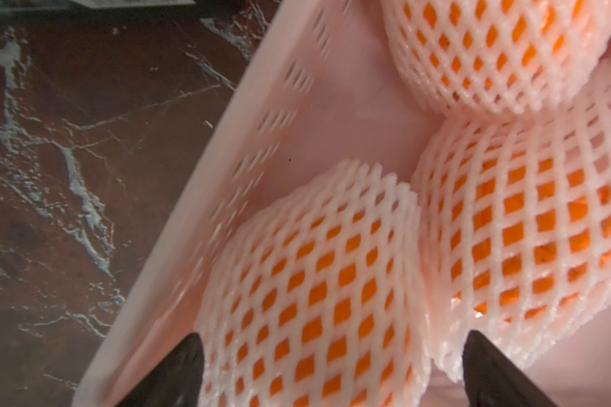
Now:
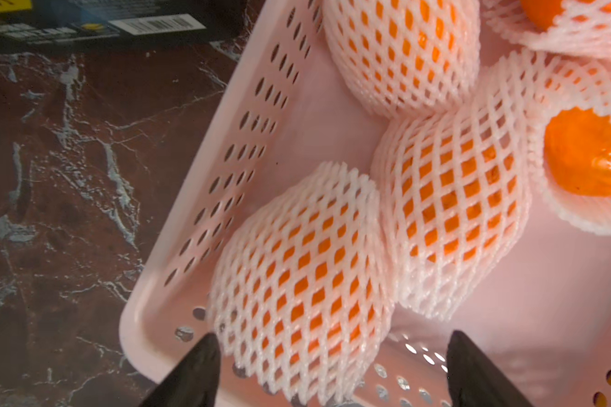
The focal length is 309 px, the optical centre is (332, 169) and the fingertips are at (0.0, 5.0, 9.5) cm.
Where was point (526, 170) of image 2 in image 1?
out of view
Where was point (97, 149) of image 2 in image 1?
[54, 155]
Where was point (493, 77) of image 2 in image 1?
[603, 80]
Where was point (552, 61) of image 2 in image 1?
out of view
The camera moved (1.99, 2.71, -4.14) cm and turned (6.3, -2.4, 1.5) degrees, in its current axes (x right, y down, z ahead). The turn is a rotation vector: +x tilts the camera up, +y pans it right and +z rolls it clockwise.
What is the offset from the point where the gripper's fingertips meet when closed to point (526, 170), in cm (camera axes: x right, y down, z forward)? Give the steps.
Match in image 1: out of view, so can't triangulate
Depth ≈ 13.2 cm
Right of the camera = (x - centre x) × depth / focal length = (526 - 332) × 13.2 / 309 = 8.3 cm
Down from the camera = (y - centre y) × depth / focal length = (170 - 169) × 13.2 / 309 = 0.0 cm
Offset = (right, down, depth) - fingertips = (8.3, 0.0, 13.2) - (0.0, 5.0, 9.5) = (8.3, -5.0, 3.7) cm
Between the fingers? no
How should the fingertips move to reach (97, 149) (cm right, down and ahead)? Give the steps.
Match in image 1: (54, 155)
Lens distortion: small
Corrected for the turn = (54, 155) rotated by (-6.3, 2.4, -1.5) degrees = (76, 196)
Disparity in y = 196 - 149 = 47 px
Pixels from centre = 196 - 169 = 27 px
Depth = (focal length × move down - pixels from centre × move ahead) / disparity = (309 × 2.71 - 27 × (-4.14)) / 47 = (837.39 - (-111.78)) / 47 = 949.17 / 47 = 20.2 cm
Right of the camera = (x - centre x) × depth / focal length = (97 - 332) × 20.2 / 309 = -15.4 cm
Down from the camera = (y - centre y) × depth / focal length = (149 - 169) × 20.2 / 309 = -1.3 cm
Offset = (right, down, depth) - fingertips = (-15.4, -1.3, 20.2) - (0.0, 5.0, 9.5) = (-15.4, -6.3, 10.7) cm
Between the fingers? no
